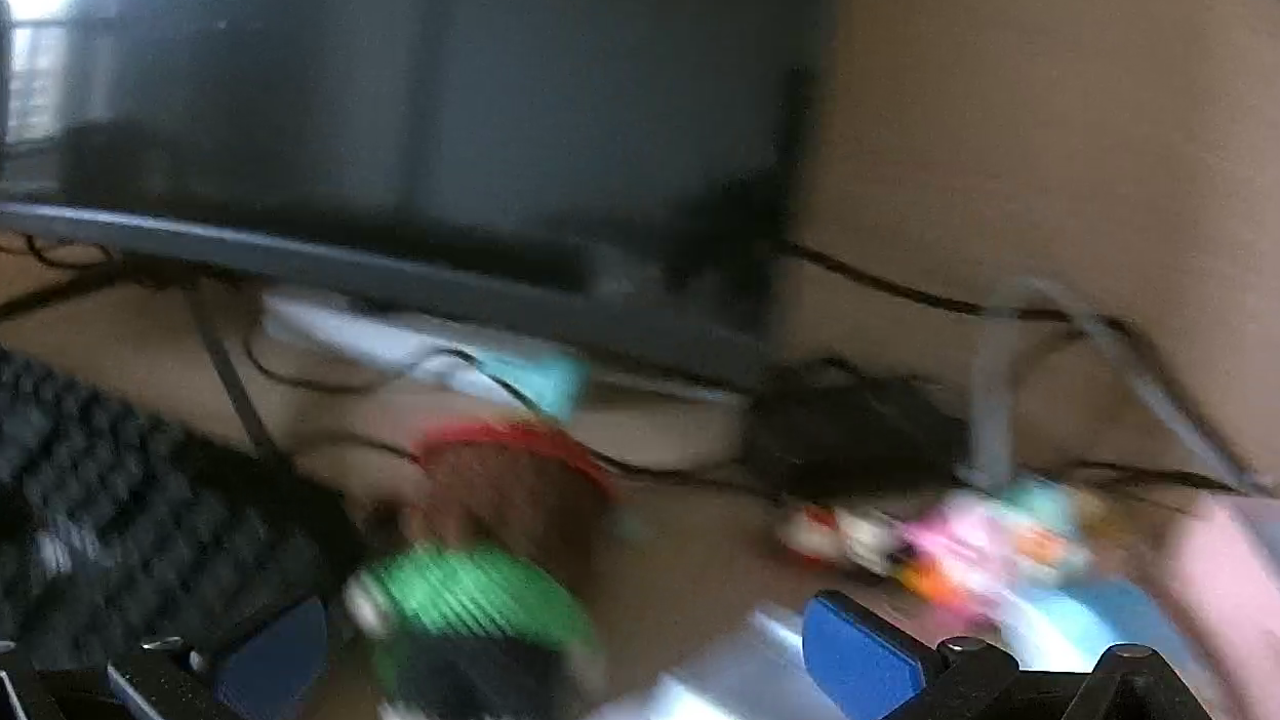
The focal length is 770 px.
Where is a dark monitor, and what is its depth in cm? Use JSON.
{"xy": [452, 28], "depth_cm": 24.4}
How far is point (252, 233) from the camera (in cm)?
30.4
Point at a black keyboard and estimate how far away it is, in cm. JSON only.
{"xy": [53, 519], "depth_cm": 23.5}
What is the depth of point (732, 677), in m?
0.24
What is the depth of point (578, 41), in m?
0.23
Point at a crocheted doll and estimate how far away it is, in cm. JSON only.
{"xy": [486, 648], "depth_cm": 21.4}
